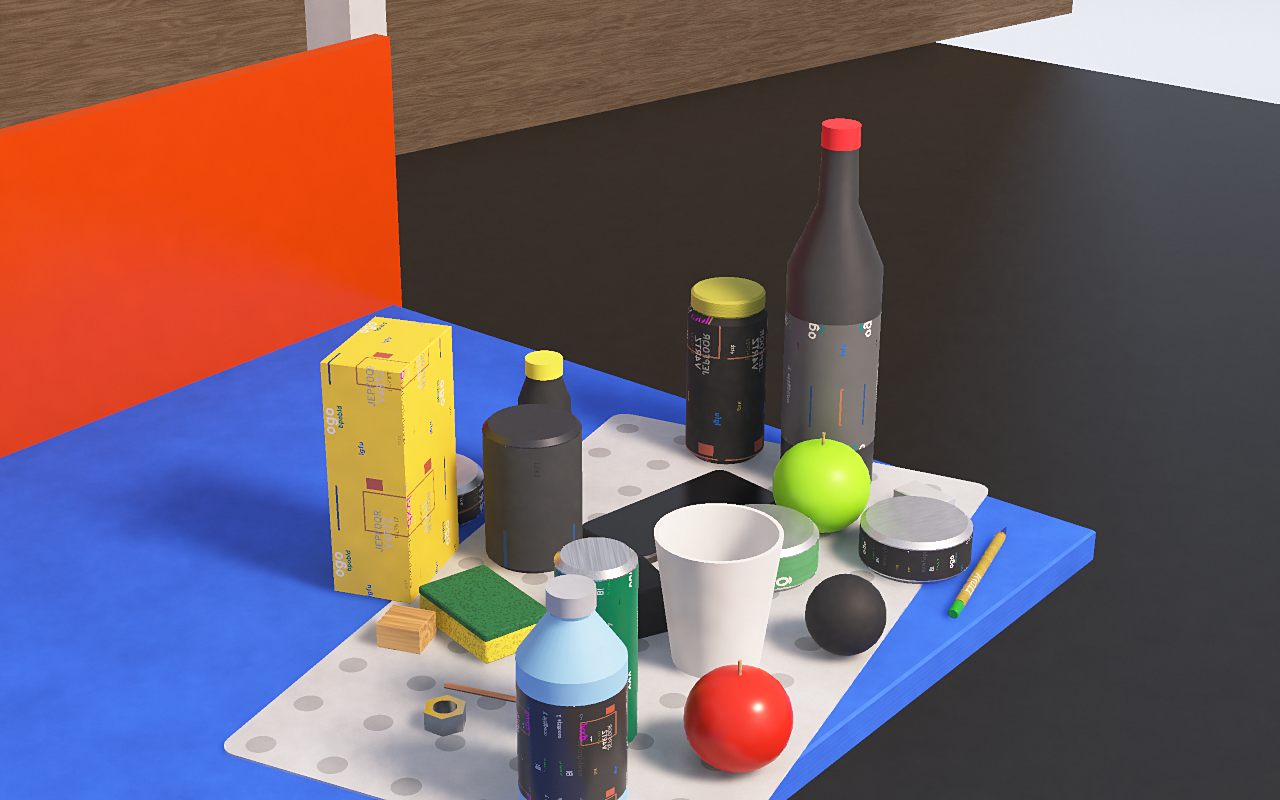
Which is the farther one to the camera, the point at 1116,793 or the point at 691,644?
the point at 1116,793

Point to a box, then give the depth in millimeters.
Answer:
(391, 457), 1445 millimeters

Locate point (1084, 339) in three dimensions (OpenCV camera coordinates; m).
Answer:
(0.907, -0.123, 4.169)

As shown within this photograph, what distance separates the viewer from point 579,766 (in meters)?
1.215

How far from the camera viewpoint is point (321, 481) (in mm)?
1679

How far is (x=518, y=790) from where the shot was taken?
4.119ft

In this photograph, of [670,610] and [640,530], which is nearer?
[670,610]

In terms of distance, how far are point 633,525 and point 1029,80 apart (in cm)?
471.4

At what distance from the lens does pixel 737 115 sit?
5.679 metres

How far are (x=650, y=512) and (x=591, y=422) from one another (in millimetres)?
200

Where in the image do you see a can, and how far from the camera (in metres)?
[915,539], 1.511 metres

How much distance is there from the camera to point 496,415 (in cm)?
152.9

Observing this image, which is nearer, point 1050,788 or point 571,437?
point 571,437

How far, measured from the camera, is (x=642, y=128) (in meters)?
5.557

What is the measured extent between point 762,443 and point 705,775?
18.75 inches

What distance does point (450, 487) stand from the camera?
1.536m

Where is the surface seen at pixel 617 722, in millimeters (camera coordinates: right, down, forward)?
(-13, 192, 1219)

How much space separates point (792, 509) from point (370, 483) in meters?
0.324

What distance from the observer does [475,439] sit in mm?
1756
